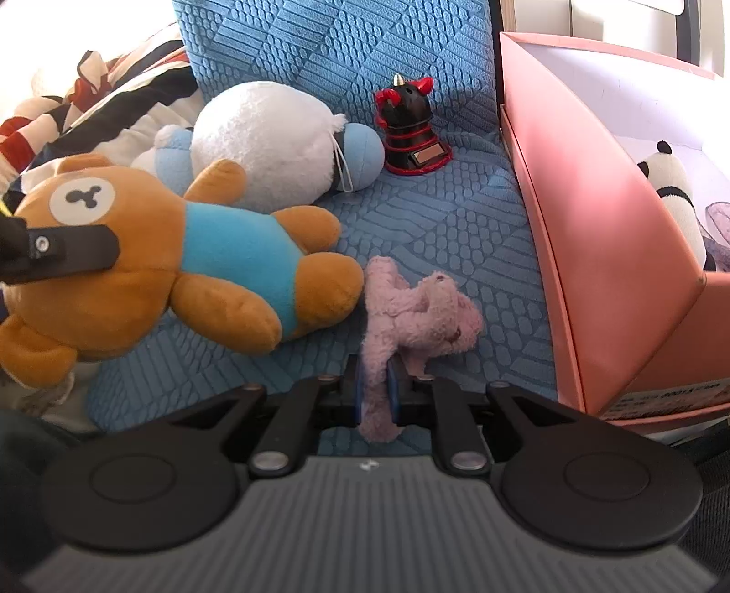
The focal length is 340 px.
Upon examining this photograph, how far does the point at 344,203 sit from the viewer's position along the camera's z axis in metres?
0.30

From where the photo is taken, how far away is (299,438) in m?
0.07

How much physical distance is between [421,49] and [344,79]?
0.305ft

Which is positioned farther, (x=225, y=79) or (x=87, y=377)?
(x=225, y=79)

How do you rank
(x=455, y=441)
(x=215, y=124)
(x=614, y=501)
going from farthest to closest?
(x=215, y=124) → (x=455, y=441) → (x=614, y=501)

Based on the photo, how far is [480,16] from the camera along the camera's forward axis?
23.8 centimetres

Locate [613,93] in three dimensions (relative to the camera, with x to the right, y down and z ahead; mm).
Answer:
(268, -218, 257)

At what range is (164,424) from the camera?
0.06m

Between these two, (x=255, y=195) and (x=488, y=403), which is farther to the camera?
(x=255, y=195)

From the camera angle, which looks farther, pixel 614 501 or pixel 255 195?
pixel 255 195

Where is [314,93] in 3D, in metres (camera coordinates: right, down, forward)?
(-0.065, -0.229, 0.344)

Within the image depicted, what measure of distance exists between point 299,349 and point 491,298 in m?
0.12

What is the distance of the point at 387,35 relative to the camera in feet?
0.91

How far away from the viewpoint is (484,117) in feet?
1.06

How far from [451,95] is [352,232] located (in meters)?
0.20

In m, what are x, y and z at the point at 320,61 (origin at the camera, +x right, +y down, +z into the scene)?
(-0.057, -0.257, 0.316)

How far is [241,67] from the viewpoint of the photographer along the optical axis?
12.80 inches

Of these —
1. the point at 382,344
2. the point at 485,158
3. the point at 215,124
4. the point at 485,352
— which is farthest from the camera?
the point at 485,158

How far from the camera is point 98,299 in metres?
0.10

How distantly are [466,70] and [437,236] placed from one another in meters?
0.19

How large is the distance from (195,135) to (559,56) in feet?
1.18

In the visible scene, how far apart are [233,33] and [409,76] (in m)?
0.22

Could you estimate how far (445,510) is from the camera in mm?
45
